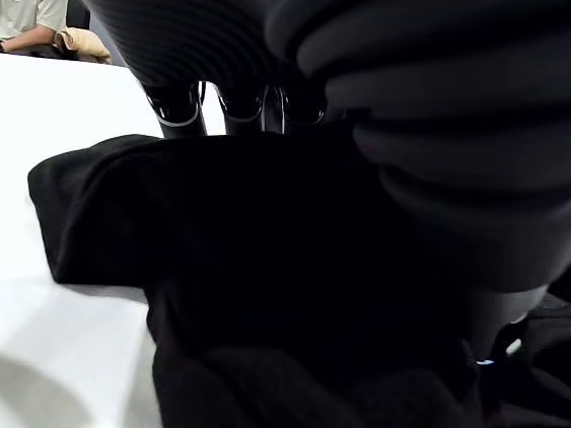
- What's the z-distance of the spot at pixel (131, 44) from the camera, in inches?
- approx. 3.3 in
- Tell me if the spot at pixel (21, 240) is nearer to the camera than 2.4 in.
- nope
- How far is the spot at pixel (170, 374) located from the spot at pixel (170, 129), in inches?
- approx. 3.5 in
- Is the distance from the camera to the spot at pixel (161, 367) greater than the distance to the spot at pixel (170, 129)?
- nope
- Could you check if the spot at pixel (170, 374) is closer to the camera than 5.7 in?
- yep
